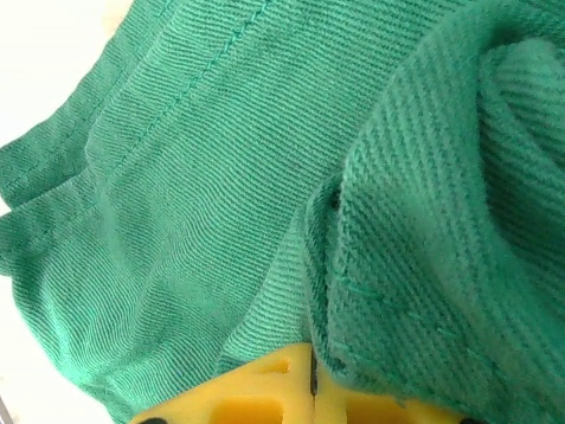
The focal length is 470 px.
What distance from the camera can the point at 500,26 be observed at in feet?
0.258

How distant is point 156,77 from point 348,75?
2.93 inches

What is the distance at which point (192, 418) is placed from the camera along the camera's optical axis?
0.218 feet

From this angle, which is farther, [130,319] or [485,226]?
[130,319]

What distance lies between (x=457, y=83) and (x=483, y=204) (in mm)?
20

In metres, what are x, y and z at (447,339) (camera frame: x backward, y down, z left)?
(-0.069, 0.019, -0.025)

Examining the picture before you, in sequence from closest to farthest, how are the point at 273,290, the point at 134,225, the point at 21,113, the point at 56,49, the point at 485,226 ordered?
the point at 485,226 → the point at 273,290 → the point at 134,225 → the point at 56,49 → the point at 21,113

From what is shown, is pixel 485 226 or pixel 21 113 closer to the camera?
pixel 485 226

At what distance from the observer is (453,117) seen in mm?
70

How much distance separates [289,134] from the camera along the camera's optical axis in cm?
12.3

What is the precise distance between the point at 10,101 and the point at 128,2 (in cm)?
17.2

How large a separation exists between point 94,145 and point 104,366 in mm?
83

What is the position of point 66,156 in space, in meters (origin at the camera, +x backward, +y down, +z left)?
(-0.207, -0.024, 0.093)

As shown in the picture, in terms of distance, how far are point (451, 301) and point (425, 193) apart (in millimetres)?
17

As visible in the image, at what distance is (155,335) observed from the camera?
162 mm

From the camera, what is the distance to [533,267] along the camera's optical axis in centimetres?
6.8

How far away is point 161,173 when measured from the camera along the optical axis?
0.161 m

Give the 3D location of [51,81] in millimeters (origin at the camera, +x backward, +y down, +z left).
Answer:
(-273, -76, 133)

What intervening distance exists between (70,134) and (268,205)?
0.121m

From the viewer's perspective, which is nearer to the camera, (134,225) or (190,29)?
(190,29)

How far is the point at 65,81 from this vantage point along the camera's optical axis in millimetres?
259

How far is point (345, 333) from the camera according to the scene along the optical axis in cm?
7.3

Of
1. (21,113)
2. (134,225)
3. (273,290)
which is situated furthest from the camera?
(21,113)
